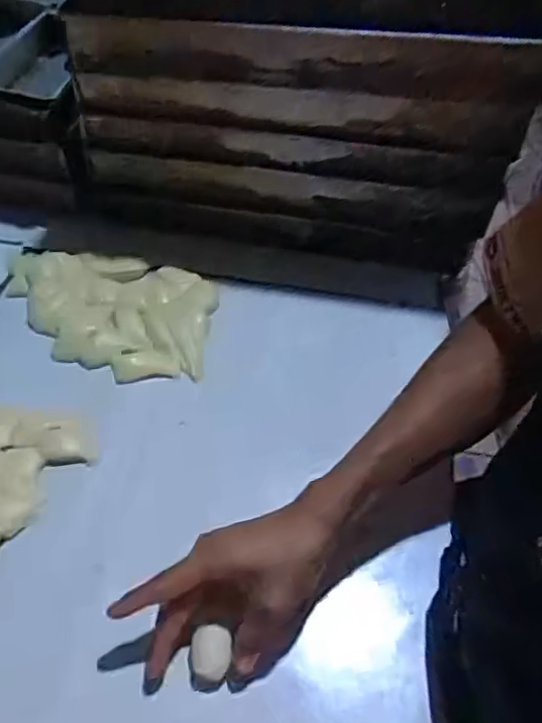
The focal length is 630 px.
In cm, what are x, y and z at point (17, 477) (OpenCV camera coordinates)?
(-22.4, 10.1, 55.3)

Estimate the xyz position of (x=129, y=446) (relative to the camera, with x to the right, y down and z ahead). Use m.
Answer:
(-0.133, 0.078, 0.590)

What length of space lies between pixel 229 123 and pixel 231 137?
0.016 m

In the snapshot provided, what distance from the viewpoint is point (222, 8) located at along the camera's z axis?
0.531 meters

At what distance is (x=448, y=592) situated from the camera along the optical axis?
0.507m

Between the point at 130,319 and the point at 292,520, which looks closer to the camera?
the point at 292,520

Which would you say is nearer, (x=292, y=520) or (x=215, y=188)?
(x=292, y=520)

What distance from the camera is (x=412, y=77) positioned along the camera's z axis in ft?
1.786

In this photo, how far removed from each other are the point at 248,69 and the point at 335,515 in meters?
0.388

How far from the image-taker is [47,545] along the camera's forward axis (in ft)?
1.734

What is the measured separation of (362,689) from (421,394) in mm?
214

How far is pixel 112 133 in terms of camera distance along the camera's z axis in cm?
65.1

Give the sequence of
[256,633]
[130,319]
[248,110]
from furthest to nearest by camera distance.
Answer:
[130,319] → [248,110] → [256,633]

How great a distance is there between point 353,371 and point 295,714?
30.4cm

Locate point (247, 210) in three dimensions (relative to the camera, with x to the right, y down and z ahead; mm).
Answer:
(-27, -178, 720)

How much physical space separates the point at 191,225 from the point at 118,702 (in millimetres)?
499

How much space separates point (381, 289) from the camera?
75.7 cm

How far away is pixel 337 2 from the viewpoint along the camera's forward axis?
534mm

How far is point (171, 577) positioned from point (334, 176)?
432 mm

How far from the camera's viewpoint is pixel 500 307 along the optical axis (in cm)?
46.5

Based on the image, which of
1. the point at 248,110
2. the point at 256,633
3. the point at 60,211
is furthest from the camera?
the point at 60,211

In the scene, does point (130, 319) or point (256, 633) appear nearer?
point (256, 633)

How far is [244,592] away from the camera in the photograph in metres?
0.443
